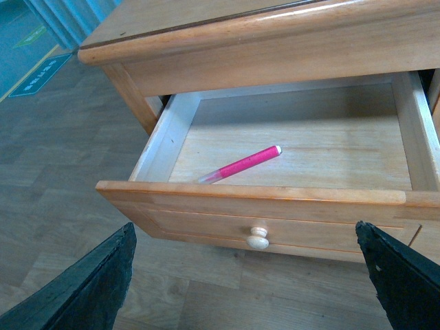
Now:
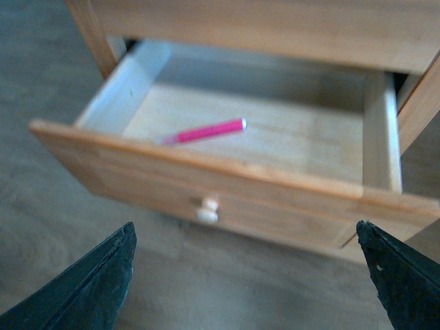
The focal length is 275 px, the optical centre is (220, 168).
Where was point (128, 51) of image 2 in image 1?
[164, 105]
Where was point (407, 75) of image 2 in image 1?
[434, 70]
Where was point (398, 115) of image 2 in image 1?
[433, 111]
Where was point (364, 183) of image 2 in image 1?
[412, 186]
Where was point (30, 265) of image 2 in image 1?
hidden
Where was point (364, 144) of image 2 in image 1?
[405, 146]
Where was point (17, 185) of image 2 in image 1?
[87, 238]
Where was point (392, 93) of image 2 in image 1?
[421, 91]
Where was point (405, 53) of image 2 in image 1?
[423, 53]
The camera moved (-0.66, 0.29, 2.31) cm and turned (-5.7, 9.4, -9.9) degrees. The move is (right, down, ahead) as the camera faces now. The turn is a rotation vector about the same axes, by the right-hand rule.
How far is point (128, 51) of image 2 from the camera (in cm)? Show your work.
In image 1: (164, 105)
Lens distortion: small
Without the rotation = (164, 105) rotated by (5.7, -9.4, 9.9) degrees = (128, 58)
Parallax in y = 58 − 51 = 7 px, too small to triangulate
Depth ≈ 39.4 cm
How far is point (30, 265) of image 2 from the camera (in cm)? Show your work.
In image 1: hidden, so can't triangulate
Depth ≈ 61.0 cm
